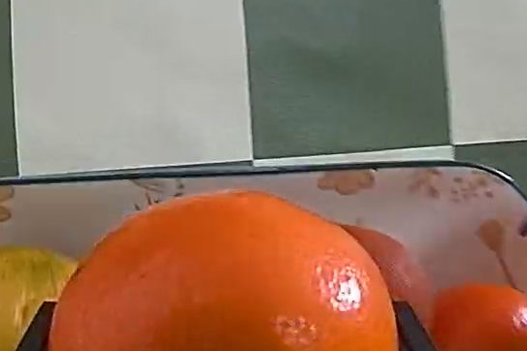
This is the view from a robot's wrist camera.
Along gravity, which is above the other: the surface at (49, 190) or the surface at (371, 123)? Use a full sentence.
Of the surface at (49, 190) and the surface at (371, 123), the surface at (49, 190) is higher.
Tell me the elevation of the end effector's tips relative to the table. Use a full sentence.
The fingertips are 6.9 cm off the table.
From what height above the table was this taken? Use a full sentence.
The lens's height over the table is 19.6 cm.
